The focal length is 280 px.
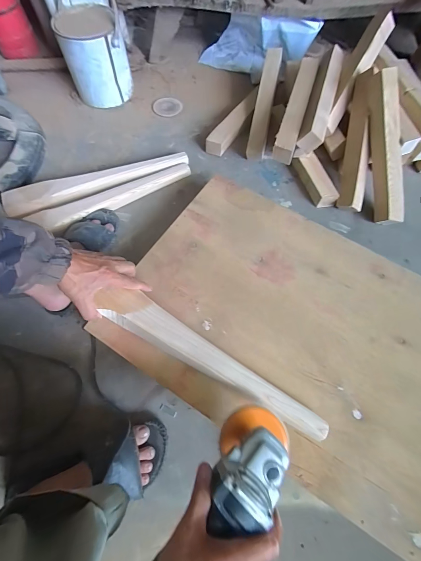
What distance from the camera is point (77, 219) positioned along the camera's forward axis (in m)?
0.648

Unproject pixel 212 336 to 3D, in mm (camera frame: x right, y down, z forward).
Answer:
(3, 102, 507)

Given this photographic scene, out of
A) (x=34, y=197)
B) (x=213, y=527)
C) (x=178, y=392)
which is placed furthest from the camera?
(x=34, y=197)

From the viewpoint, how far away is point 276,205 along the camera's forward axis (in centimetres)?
61.8

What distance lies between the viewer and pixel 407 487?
0.411 meters

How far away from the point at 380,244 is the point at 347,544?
59.1cm

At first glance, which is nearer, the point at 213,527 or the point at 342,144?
the point at 213,527

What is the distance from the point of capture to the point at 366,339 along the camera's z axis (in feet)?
1.638

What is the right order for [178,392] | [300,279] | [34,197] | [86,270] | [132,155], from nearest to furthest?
[86,270], [178,392], [300,279], [34,197], [132,155]

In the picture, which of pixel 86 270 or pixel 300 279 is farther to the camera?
pixel 300 279

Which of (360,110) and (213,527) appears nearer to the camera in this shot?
(213,527)

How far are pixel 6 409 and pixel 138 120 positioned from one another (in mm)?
828

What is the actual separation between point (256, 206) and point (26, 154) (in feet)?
2.038

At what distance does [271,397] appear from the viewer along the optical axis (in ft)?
1.417

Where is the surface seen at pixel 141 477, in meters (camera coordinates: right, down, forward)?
(-0.113, 0.321, 0.450)

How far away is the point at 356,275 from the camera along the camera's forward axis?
1.799 feet

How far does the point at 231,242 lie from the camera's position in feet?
1.922

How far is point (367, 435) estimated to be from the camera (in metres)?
0.439

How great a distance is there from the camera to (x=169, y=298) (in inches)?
20.92

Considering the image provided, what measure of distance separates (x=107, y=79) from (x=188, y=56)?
0.338m

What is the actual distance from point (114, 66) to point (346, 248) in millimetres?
785

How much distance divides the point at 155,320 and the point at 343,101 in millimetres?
708

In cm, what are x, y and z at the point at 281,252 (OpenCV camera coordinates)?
(14.7, -5.7, 57.1)
